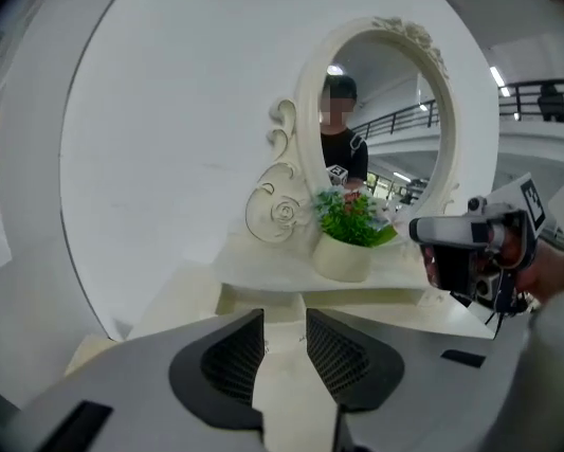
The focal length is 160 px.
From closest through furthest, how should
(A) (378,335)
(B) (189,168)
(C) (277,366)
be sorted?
(A) (378,335) → (C) (277,366) → (B) (189,168)

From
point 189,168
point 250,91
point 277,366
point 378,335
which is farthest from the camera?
point 189,168

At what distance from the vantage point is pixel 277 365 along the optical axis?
20.5 centimetres

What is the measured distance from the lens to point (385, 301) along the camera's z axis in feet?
1.281

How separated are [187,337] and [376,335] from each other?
0.307 ft

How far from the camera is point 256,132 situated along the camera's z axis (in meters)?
0.319

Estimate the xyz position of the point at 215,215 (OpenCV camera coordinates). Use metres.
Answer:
(-0.161, -0.026, 0.372)

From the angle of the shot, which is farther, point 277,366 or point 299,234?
point 299,234

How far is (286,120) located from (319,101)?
7.9cm

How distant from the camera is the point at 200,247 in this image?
39.4cm

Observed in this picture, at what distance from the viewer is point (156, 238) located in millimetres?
381

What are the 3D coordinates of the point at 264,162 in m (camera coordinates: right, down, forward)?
(-0.040, -0.140, 0.338)

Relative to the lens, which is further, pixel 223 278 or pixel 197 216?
pixel 197 216

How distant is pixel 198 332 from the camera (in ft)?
0.229

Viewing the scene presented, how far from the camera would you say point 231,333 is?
0.235 ft

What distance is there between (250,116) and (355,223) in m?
0.311

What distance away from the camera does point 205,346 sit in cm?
5.8

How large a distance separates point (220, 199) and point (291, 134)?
212 mm

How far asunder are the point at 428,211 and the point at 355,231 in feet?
1.151

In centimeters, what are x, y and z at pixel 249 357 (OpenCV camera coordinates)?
(-2.2, 8.4, 8.4)

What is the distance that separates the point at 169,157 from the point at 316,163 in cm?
33.8

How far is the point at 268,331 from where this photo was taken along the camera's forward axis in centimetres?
20.8
